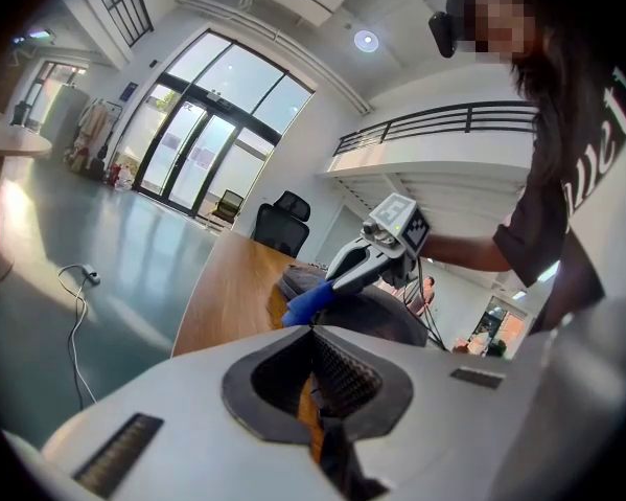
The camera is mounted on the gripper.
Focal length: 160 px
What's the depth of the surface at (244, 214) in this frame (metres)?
3.408 metres
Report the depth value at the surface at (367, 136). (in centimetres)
295.0 centimetres
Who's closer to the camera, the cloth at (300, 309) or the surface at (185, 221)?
the cloth at (300, 309)
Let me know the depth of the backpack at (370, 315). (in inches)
10.7 inches
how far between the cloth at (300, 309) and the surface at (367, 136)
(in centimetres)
396.4 centimetres
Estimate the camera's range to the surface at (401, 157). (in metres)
1.811 metres
